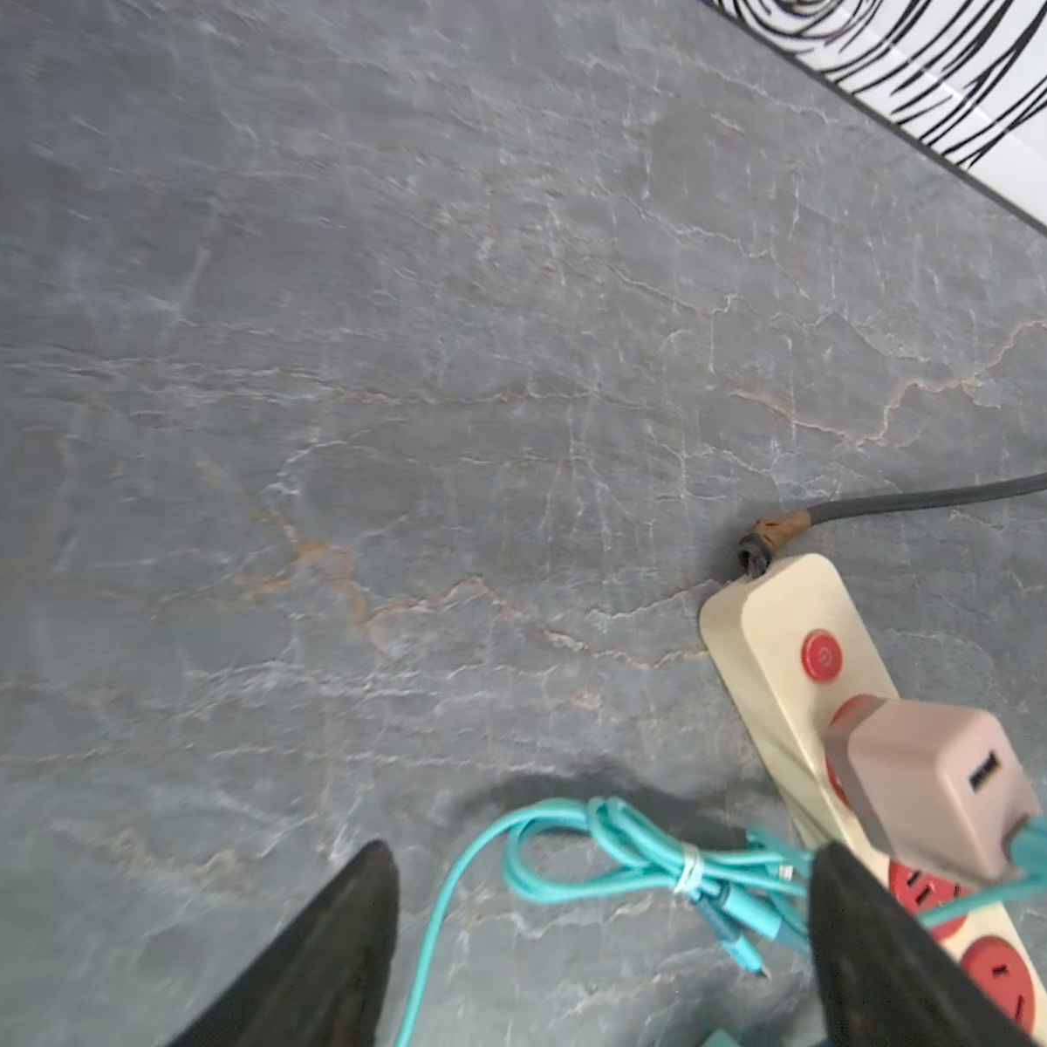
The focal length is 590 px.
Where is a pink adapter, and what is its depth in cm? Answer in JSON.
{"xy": [926, 780], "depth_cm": 15.3}
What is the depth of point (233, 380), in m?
0.182
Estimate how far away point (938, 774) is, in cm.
15.0
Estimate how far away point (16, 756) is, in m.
0.149
